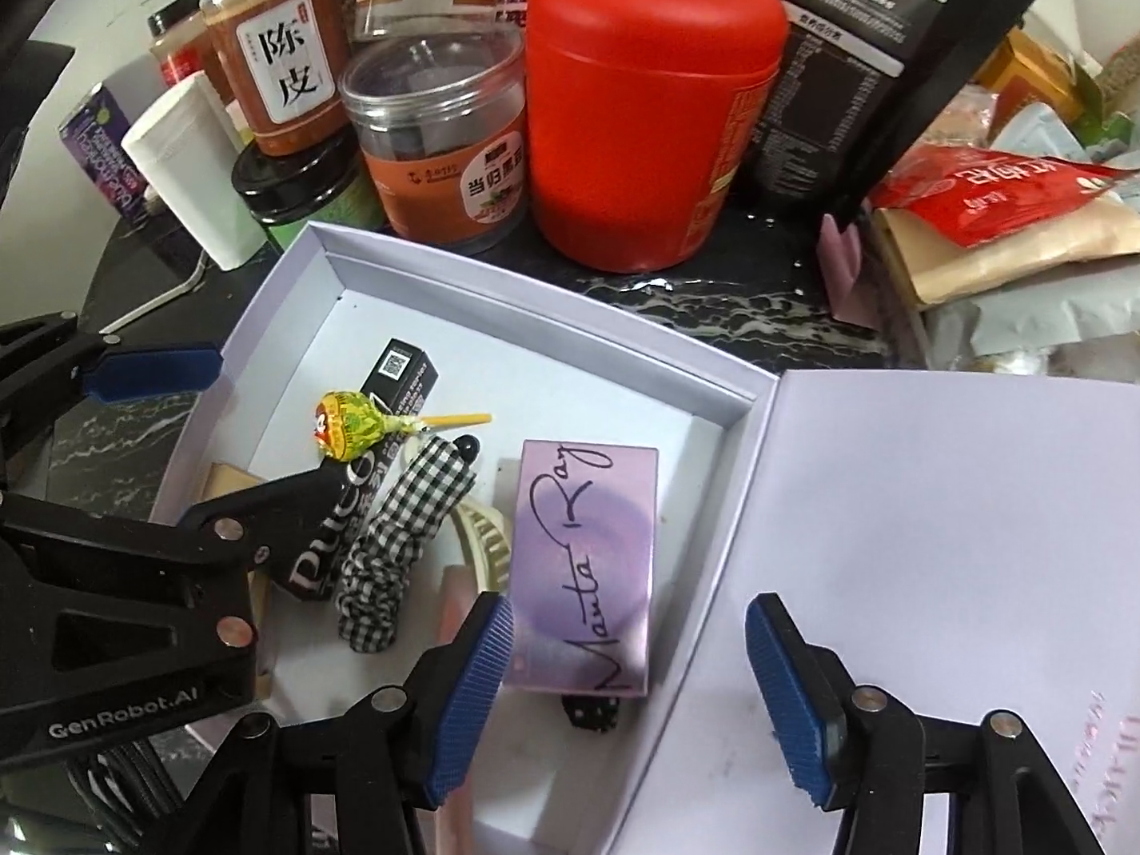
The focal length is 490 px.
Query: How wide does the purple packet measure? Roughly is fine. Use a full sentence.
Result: The estimated width of the purple packet is 50 millimetres.
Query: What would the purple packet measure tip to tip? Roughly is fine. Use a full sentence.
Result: Tip to tip, the purple packet measures about 89 millimetres.
